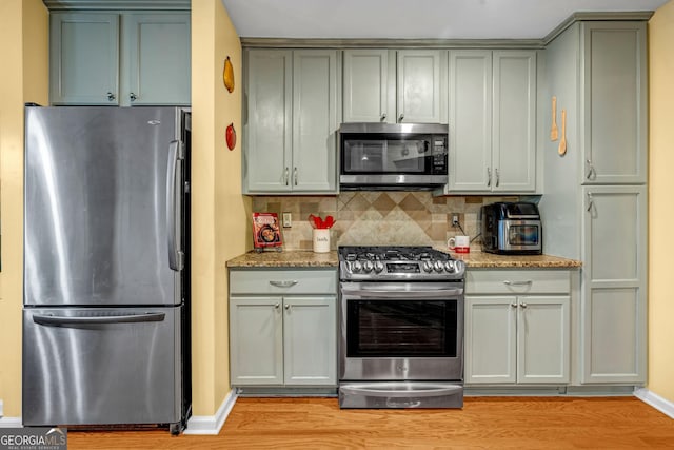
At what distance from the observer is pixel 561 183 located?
2641 mm

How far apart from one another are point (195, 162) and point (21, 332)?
1403 millimetres

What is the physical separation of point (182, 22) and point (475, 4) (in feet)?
6.12

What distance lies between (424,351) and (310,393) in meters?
0.84

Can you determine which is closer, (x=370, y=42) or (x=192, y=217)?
(x=192, y=217)

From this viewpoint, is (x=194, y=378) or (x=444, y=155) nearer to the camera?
(x=194, y=378)

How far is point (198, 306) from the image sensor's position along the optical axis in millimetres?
2193

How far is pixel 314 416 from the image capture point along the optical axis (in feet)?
7.75

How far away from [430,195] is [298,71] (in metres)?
1.45

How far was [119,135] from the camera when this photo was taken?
203 centimetres

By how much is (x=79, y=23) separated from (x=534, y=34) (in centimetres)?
312

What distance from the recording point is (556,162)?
2.69m

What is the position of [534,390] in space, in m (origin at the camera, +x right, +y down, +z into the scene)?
(1.35, 1.13, 2.58)

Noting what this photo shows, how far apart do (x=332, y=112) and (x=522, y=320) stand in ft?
6.47

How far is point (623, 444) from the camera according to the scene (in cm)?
208

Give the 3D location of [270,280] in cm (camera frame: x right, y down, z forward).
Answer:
(-44, 37, 249)

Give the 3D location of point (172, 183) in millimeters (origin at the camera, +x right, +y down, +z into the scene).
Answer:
(-880, -219, 2016)

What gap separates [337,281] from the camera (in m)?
2.50

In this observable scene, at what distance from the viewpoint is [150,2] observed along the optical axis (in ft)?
7.84

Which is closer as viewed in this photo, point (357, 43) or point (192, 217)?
point (192, 217)

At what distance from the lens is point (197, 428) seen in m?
2.18
